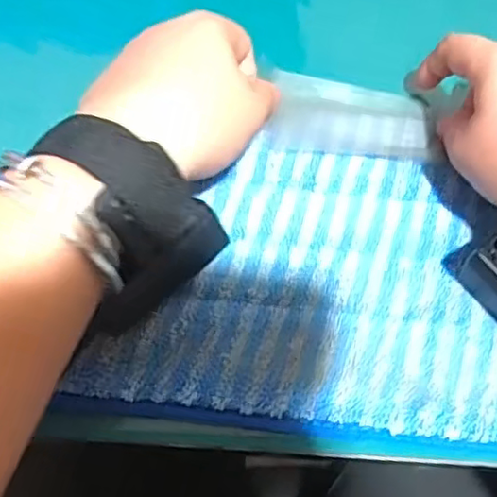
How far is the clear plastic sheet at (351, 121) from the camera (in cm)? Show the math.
Opposite edges: (270, 118), (440, 154)
Physical size ≈ 9.5 cm
Apparent size = √((440 − 270)² + (154 − 118)²) = 174 px
Focal length ≈ 630 px
Distance from the camera = focal length × physical size ÷ apparent size = 630 × 9.5 ÷ 174 = 34.4 cm
